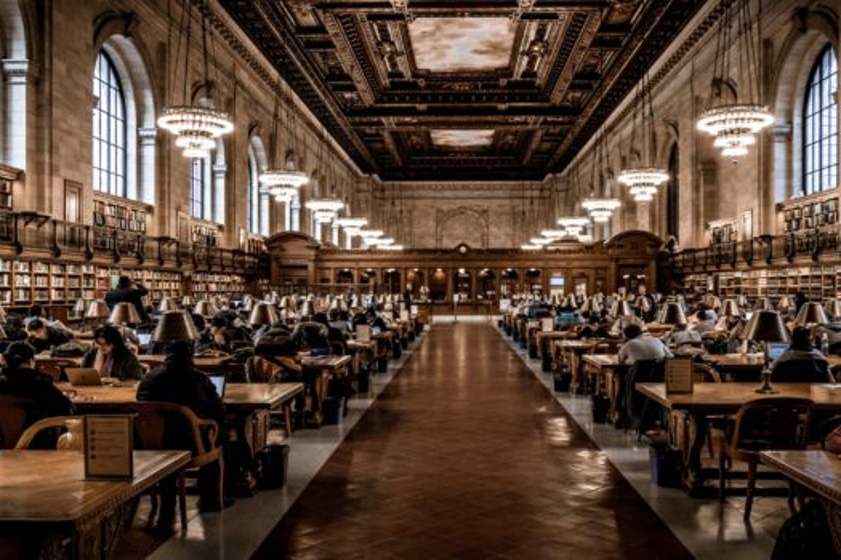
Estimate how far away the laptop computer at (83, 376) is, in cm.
597.3
